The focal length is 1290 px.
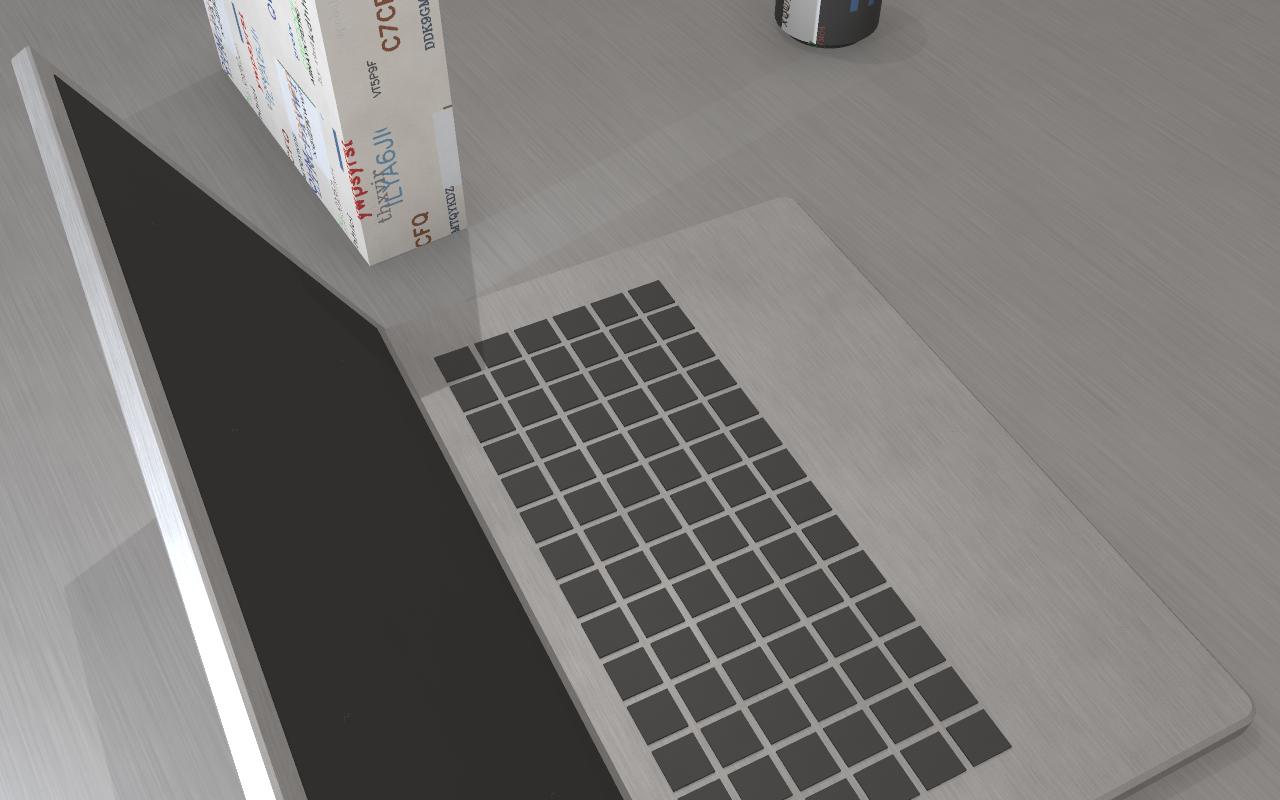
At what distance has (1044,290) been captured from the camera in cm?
61.4

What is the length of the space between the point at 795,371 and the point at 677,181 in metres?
0.155

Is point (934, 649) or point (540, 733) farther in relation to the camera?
point (934, 649)

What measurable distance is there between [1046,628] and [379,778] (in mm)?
279

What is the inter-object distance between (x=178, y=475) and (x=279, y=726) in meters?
0.072

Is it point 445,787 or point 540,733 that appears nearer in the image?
point 445,787

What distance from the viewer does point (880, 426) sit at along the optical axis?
0.541 metres

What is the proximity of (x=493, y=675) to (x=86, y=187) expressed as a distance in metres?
0.189

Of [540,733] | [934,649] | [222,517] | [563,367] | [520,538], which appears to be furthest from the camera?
[563,367]

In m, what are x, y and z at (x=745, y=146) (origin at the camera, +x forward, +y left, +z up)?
(0.689, -0.056, 0.135)

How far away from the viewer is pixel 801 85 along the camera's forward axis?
72.6 cm

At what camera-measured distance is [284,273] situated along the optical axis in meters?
0.500

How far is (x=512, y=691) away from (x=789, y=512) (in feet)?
0.505

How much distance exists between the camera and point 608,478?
52.1 cm

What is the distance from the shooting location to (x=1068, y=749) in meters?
0.443

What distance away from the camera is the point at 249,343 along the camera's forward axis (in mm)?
410

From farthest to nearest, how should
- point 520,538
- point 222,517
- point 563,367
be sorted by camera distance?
point 563,367, point 520,538, point 222,517

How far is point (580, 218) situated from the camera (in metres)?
0.649

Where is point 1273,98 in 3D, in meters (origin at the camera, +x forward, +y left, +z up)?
(0.718, -0.352, 0.167)

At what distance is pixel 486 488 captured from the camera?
519 millimetres

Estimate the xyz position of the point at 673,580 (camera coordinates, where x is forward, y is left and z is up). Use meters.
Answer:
(0.489, -0.013, -0.068)

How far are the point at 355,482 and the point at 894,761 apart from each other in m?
0.203

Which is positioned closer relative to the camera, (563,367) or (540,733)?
(540,733)
